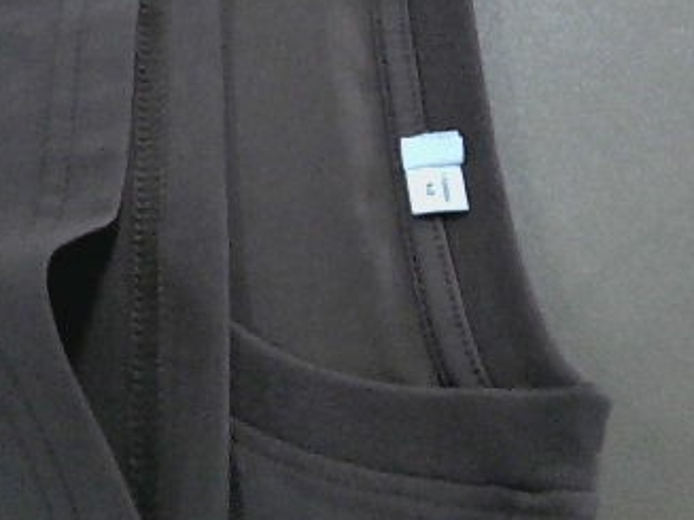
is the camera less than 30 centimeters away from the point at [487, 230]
yes
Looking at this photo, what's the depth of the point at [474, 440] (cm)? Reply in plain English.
The point at [474, 440] appears at a camera distance of 19.4 centimeters.
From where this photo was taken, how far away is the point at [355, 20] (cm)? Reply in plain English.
The point at [355, 20] has a depth from the camera of 23.0 centimeters.
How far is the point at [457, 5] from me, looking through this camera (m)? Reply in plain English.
The point at [457, 5] sits 0.228 meters from the camera.
